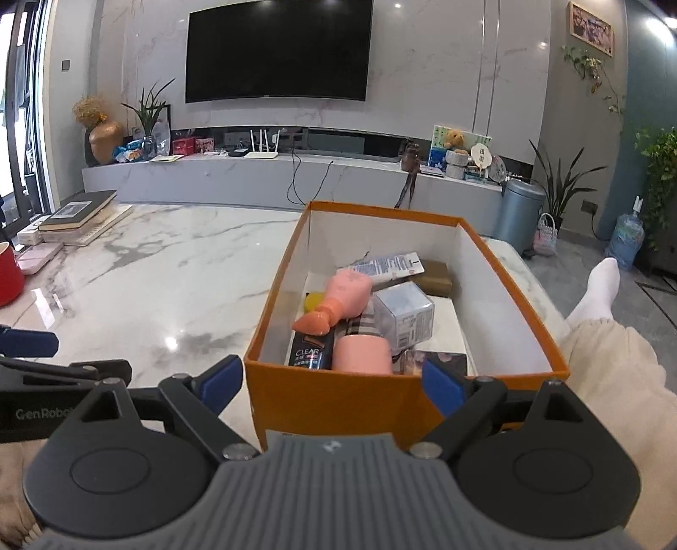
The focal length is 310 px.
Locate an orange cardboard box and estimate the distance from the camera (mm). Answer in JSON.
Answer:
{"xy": [338, 398], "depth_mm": 173}

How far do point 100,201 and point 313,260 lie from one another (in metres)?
0.582

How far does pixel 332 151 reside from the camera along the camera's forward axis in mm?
1916

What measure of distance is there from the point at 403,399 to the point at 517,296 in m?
0.157

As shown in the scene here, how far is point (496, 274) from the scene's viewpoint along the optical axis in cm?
29.5

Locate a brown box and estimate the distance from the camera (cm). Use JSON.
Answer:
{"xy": [434, 273], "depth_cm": 40.3}

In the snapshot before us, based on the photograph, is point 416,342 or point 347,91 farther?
point 347,91

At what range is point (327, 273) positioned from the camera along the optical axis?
0.462 metres

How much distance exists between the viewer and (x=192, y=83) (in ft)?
5.298

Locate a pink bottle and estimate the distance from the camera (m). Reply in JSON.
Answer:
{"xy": [345, 296], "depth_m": 0.323}

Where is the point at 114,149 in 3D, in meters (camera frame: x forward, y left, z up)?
(1.846, 1.690, 1.053)

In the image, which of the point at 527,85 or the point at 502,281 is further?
the point at 527,85

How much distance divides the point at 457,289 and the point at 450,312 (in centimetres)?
5.9

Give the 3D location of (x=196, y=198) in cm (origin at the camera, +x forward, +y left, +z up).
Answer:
(189.5, 90.1, 57.2)

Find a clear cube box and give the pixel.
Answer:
[403,315]

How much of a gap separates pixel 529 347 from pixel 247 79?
202.3 centimetres

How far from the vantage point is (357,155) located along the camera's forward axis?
190.6cm

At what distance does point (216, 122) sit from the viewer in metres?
1.843

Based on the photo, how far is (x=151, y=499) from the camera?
0.039 meters

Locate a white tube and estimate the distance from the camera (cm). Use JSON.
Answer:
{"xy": [389, 265], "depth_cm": 41.1}

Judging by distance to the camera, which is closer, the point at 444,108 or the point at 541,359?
the point at 541,359

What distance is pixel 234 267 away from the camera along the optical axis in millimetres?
475

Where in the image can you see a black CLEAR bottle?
(310, 351)
